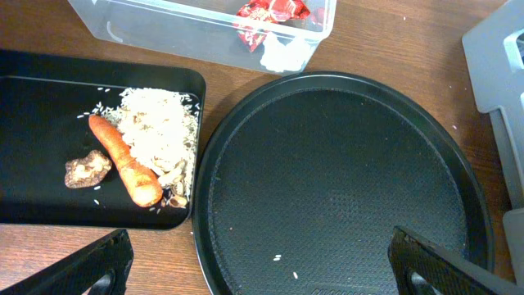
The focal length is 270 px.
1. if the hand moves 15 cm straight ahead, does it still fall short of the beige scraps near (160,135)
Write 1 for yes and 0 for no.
1
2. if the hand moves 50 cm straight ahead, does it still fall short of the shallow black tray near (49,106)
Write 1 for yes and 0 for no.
0
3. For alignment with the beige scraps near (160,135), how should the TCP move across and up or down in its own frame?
Left by 11.4 cm; down by 4.6 cm
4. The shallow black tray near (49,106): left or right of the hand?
Left
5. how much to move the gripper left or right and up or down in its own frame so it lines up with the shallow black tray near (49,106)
Left by 25.1 cm; down by 2.0 cm
